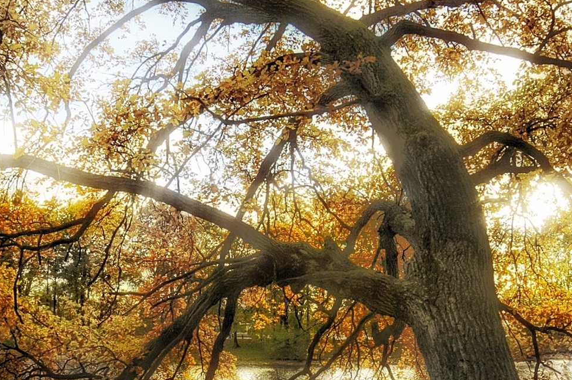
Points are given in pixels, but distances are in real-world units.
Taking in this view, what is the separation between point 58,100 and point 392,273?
423cm

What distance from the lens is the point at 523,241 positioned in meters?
11.4

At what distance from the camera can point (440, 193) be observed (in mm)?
6191

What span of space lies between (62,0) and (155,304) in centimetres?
479

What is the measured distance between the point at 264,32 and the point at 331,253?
425 cm

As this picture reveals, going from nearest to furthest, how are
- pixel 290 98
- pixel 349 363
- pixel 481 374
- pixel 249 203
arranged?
pixel 481 374 → pixel 290 98 → pixel 249 203 → pixel 349 363

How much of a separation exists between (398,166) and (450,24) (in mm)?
3869

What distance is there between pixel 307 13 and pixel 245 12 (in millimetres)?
632

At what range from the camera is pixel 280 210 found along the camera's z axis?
12.1 metres

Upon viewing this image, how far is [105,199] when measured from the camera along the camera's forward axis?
6.52 m

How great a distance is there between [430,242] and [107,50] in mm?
6312

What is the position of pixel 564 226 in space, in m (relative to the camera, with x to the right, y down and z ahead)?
(4.87, 0.67, 11.67)

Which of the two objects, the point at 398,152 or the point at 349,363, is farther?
the point at 349,363

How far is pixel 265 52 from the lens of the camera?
764 cm

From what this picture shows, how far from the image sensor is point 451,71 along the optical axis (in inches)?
421

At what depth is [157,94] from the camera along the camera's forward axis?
22.3 feet

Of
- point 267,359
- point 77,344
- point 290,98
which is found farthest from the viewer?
point 267,359

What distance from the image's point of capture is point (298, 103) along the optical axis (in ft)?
23.8

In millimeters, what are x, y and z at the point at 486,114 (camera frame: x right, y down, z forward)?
(3399, -1266, 11446)

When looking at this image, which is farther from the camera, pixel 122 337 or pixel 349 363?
pixel 122 337

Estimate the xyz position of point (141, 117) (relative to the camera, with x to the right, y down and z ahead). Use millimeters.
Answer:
(-1386, -682, 6129)

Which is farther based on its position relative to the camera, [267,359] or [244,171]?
[267,359]

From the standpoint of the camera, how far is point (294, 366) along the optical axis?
34.8 metres
